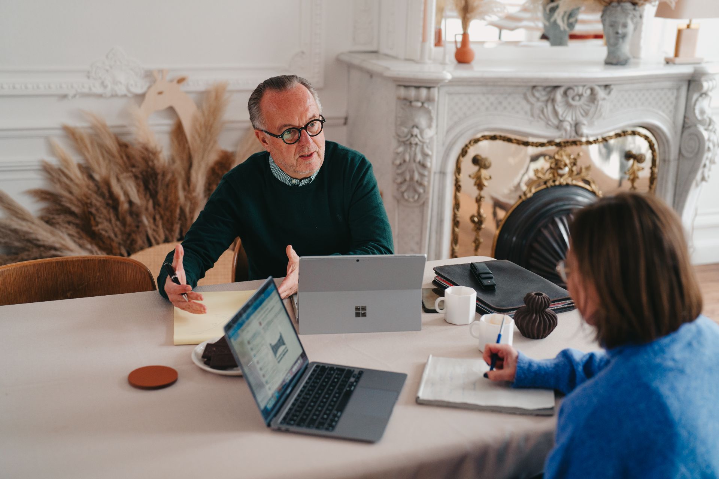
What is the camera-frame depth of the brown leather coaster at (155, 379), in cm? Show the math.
Opposite edges: (127, 377), (178, 377)
Real span across the line of sight ≈ 9.9 cm
Span in pixels = 178 − 127 = 51 px
Focal length ≈ 640 px
Distance from the camera = focal length × real span / span in pixels = 640 × 9.9 / 51 = 124.2 cm
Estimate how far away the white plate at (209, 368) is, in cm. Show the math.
Opposite edges: (192, 352), (241, 375)
Real span across the line of sight ≈ 11.4 cm
Span in pixels = √((241 − 192)² + (375 − 352)²) = 54 px
Distance from the camera = focal length × real span / span in pixels = 640 × 11.4 / 54 = 135.1 cm
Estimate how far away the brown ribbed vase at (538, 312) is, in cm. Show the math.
Opposite edges: (535, 292), (535, 339)
Real span across the line of sight ≈ 10.7 cm
Span in pixels = 339 − 292 = 47 px
Distance from the camera = focal length × real span / span in pixels = 640 × 10.7 / 47 = 145.7 cm
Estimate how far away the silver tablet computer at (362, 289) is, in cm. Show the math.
Opposite edges: (297, 295), (421, 292)
Real span across the line of sight ≈ 28.7 cm
Span in pixels = √((421 − 297)² + (295 − 292)²) = 124 px
Distance from the camera = focal length × real span / span in pixels = 640 × 28.7 / 124 = 148.1 cm
